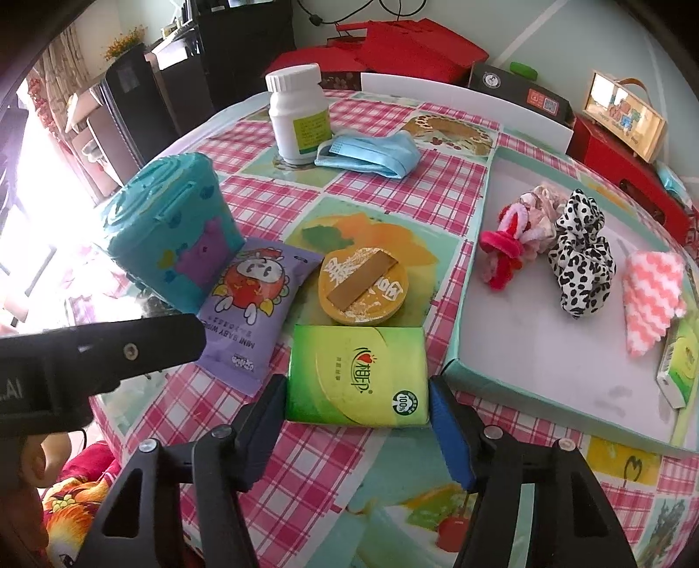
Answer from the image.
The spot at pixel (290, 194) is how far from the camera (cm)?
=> It's 21.7cm away.
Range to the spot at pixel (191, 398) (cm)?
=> I'd estimate 13.2cm.
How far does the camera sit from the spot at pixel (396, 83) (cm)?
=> Roughly 36.5cm.
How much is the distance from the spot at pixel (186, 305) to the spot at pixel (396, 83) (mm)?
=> Straight line: 505mm.
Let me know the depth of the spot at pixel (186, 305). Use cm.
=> I'd estimate 14.6cm.
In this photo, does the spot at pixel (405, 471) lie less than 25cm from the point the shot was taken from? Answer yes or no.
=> Yes.
